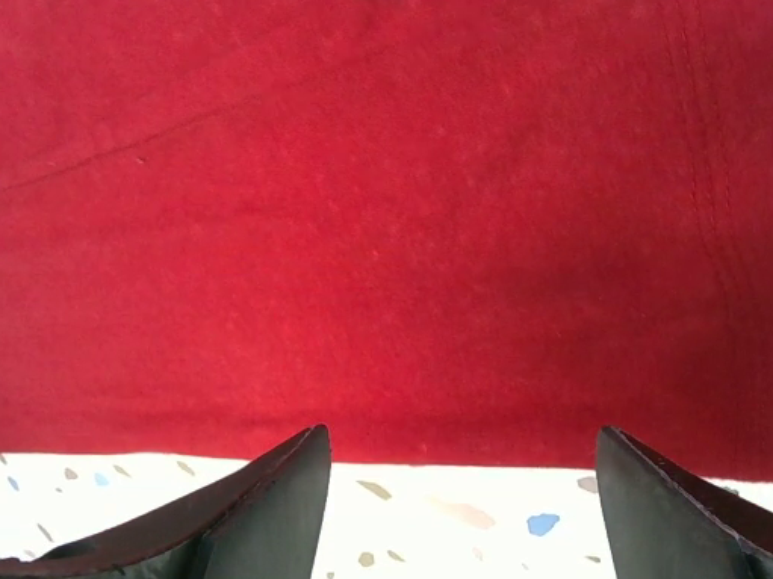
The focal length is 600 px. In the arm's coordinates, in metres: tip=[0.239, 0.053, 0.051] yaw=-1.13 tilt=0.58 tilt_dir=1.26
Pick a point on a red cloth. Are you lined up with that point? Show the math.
Red cloth: pixel (466, 229)
Where the gripper would land: (523, 366)
Error right in the image ≈ -0.018 m
Error up in the image ≈ 0.041 m
Image right, in the arm's axes = (cos(yaw), sin(yaw)) = (cos(-1.13), sin(-1.13)) = (0.427, -0.904)
Image up, in the arm's axes = (-sin(yaw), cos(yaw)) = (0.904, 0.427)
Move = error right × image right + error up × image up = -0.018 × (0.427, -0.904) + 0.041 × (0.904, 0.427) = (0.029, 0.034) m
New position = tip + move = (0.239, 0.053) + (0.029, 0.034) = (0.268, 0.087) m
Distance to move = √(0.029² + 0.034²) = 0.045 m
Lined up (within 0.02 m)? 0.045 ≥ 0.02, so no
